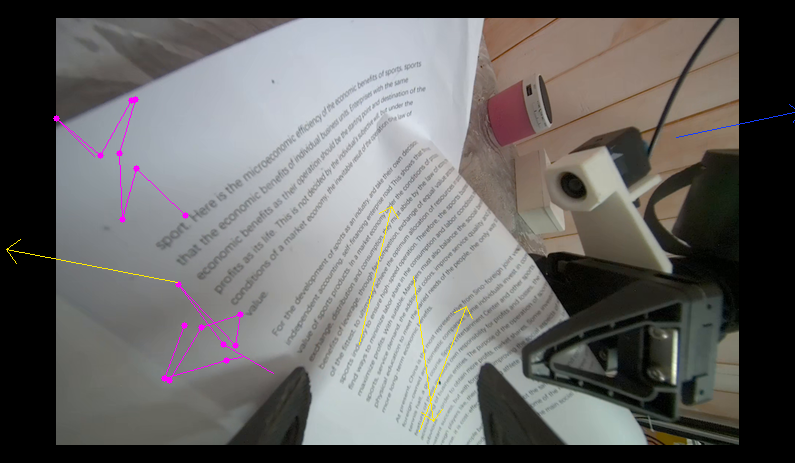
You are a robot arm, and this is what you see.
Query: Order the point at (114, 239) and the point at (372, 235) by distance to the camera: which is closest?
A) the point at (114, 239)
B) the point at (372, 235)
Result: A
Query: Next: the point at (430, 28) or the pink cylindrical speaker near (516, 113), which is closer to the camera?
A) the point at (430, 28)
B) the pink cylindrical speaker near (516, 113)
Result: A
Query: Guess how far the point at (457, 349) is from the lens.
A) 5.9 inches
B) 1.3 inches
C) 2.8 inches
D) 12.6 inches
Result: A
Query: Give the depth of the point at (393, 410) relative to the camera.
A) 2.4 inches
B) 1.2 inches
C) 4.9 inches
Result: C
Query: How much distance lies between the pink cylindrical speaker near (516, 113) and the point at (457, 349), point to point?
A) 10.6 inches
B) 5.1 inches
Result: A
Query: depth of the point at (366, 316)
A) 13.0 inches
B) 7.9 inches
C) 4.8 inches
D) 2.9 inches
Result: C
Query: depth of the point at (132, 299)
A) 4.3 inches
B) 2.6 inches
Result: B
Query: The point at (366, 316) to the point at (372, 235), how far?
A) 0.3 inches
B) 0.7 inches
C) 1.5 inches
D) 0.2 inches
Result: C
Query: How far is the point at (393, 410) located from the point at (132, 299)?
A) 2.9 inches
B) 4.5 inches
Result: B
